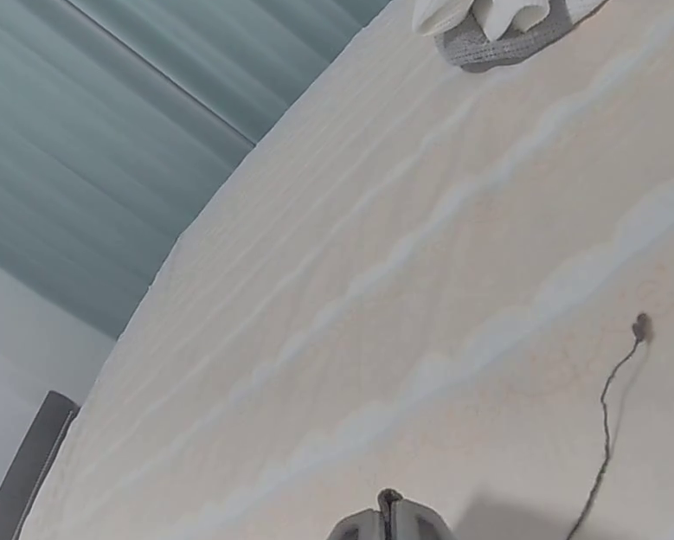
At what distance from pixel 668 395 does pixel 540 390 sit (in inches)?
1.27

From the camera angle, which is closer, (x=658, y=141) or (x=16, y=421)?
(x=658, y=141)

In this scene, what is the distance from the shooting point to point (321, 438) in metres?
0.166

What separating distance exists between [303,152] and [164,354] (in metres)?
0.302

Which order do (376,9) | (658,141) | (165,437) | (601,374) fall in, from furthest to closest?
(376,9) → (165,437) → (658,141) → (601,374)

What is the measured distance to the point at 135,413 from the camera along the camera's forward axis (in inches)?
18.74

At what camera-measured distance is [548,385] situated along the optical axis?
0.101 metres

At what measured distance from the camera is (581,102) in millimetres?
154

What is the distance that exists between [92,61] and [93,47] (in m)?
0.059

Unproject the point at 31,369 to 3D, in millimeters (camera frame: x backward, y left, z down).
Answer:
(-2125, 1636, 514)

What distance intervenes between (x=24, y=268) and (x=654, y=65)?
2.813 meters

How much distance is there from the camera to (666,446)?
0.227 feet

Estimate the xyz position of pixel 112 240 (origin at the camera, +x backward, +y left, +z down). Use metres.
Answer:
(-2.053, 1.084, -0.145)

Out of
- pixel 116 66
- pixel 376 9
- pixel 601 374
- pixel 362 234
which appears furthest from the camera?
pixel 116 66

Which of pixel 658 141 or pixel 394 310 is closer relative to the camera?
pixel 658 141

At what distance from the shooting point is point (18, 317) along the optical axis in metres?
2.202

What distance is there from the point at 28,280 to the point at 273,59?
6.307ft

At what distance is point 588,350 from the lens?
0.097 meters

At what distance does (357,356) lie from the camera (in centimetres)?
18.0

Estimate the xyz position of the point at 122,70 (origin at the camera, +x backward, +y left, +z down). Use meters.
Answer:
(-1.518, 0.805, -0.736)

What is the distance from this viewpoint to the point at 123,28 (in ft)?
4.657

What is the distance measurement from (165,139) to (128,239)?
23.31 inches

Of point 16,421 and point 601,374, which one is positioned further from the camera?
point 16,421
